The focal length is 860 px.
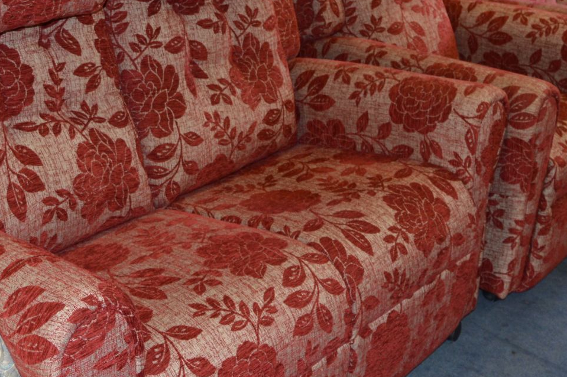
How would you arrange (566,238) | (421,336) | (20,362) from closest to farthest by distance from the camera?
(20,362) < (421,336) < (566,238)

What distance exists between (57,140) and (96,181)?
0.35 ft

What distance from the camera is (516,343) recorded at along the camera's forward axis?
2.12 metres

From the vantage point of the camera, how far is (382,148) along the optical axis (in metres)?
2.04

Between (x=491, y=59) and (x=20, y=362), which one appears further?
(x=491, y=59)

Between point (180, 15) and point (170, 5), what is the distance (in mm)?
36

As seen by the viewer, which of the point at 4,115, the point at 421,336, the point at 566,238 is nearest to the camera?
the point at 4,115

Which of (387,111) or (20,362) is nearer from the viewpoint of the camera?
(20,362)

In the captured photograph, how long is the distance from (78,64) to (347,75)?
0.71 m

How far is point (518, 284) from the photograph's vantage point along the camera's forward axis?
7.31 ft

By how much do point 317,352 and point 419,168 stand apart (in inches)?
23.3

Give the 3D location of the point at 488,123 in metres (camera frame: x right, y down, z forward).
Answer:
(0.45, -0.14, 1.89)

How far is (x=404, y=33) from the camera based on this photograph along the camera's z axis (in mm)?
2408

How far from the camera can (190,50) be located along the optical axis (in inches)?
73.8

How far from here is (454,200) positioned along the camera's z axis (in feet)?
6.12

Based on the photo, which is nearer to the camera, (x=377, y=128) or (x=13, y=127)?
(x=13, y=127)

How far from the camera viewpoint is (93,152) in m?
1.63

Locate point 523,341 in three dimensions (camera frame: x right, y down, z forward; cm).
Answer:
(58, 37, 213)

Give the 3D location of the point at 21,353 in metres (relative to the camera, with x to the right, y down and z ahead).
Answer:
(-0.34, 0.21, 1.11)

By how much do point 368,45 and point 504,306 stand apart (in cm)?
77

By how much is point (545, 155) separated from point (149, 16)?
984mm

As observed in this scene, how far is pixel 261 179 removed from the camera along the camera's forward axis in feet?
6.33

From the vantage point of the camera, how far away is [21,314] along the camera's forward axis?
1.12m
